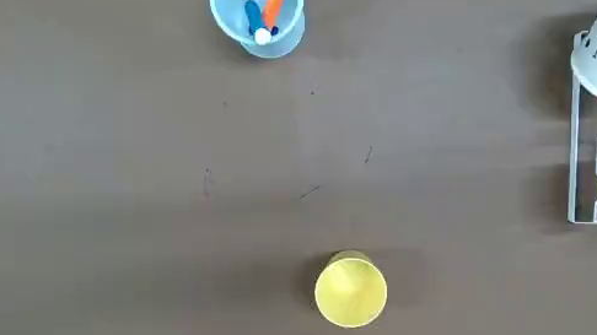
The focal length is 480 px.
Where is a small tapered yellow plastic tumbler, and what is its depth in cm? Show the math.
Position in the image: (351, 290)
Opposite edges: (321, 269), (380, 312)
Span in pixels = sqrt((380 - 321)^2 + (312 - 269)^2) = 73 px
Actual span: about 7.9 cm
Depth = focal length * actual span / span in pixels = 480 * 7.9 / 73 = 51.9 cm
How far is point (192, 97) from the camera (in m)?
0.56
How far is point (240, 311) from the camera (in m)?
0.59
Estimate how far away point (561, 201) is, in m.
0.57
